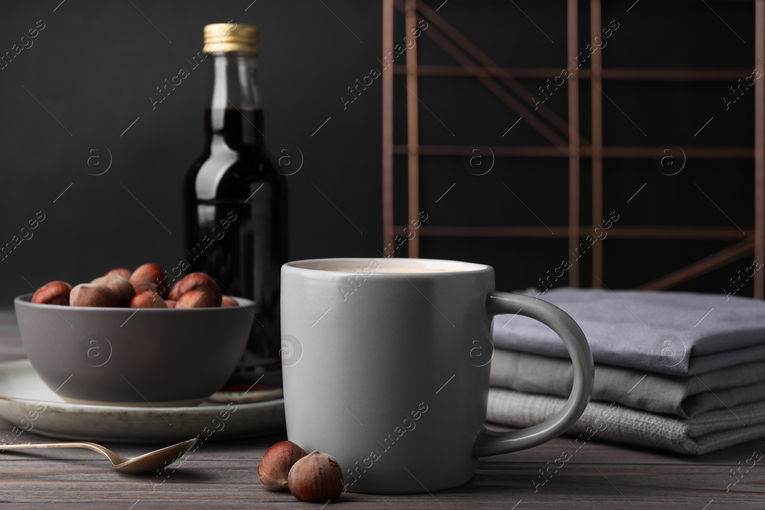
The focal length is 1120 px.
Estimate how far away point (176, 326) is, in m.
0.53
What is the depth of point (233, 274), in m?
0.59
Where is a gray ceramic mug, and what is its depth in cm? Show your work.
Pixel: (405, 368)
Edge pixels: (283, 343), (586, 403)
Size in the image = sqrt((586 - 283)**2 + (403 - 343)**2) = 309 px
Real size ~ 12.7 cm
Depth = focal length * real size / size in the image = 1120 * 12.7 / 309 = 46.0 cm
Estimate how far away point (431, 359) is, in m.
0.46
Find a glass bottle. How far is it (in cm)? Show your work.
Pixel: (238, 200)
Edge pixels: (223, 23), (256, 387)
Size in the image = sqrt((256 - 223)**2 + (387 - 23)**2) = 365 px
Real size ~ 19.4 cm
Depth = focal length * real size / size in the image = 1120 * 19.4 / 365 = 59.5 cm
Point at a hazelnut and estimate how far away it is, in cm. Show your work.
Pixel: (316, 478)
Edge pixels: (287, 482), (342, 475)
Size in the image = sqrt((342 - 287)**2 + (482 - 475)**2) = 55 px
Real size ~ 2.2 cm
Depth = focal length * real size / size in the image = 1120 * 2.2 / 55 = 44.8 cm
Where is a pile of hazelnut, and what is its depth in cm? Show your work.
Pixel: (136, 290)
Edge pixels: (35, 292), (235, 299)
Size in the image = sqrt((235 - 35)**2 + (299 - 292)**2) = 200 px
Real size ~ 9.7 cm
Depth = focal length * real size / size in the image = 1120 * 9.7 / 200 = 54.3 cm
